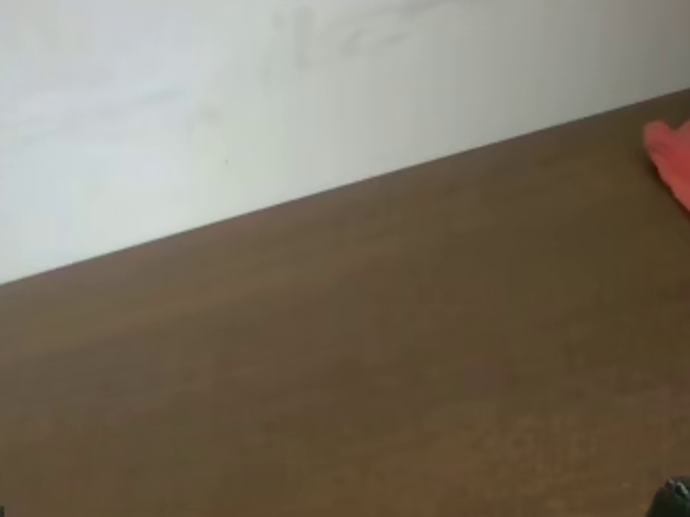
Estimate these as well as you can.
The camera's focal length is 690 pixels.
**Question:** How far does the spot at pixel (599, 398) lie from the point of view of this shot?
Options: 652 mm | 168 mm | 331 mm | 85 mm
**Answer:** 331 mm

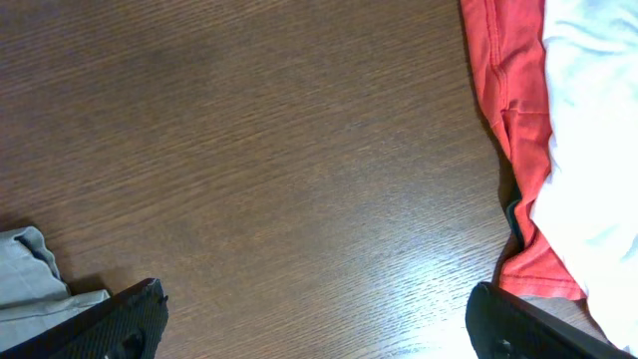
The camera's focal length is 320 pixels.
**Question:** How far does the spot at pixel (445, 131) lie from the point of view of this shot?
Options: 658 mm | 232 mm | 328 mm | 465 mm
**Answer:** 232 mm

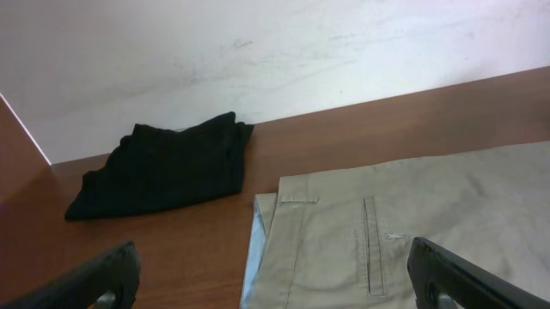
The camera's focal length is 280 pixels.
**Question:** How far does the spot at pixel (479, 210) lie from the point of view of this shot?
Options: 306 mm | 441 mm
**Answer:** 306 mm

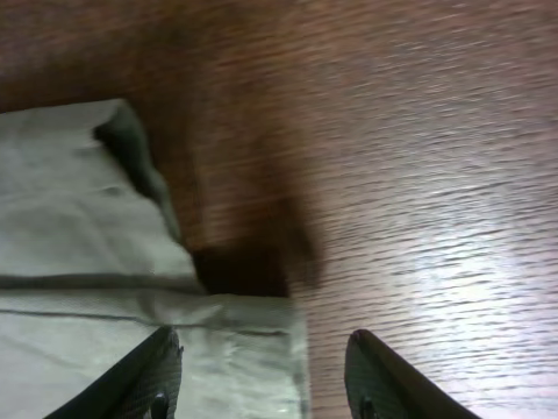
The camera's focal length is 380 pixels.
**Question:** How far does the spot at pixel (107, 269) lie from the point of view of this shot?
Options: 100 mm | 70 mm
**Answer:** 100 mm

